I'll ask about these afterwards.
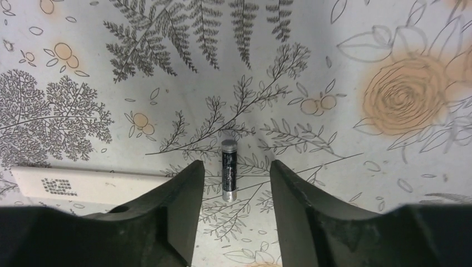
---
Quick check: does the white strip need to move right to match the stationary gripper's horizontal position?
yes

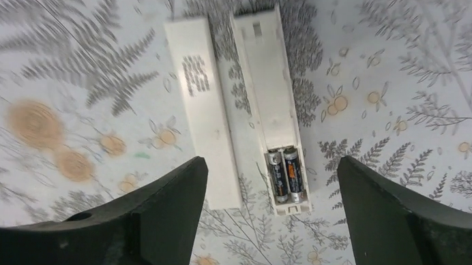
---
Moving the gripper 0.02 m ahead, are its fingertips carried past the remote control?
no

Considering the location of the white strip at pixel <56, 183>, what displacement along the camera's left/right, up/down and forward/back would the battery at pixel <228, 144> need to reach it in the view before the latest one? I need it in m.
left: 0.135 m / down: 0.032 m / forward: 0.036 m

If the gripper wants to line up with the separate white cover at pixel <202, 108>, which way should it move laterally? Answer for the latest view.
left

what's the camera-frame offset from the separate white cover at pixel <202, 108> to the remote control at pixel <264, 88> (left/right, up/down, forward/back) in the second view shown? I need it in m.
right: 0.046 m / up: 0.011 m / back: 0.025 m

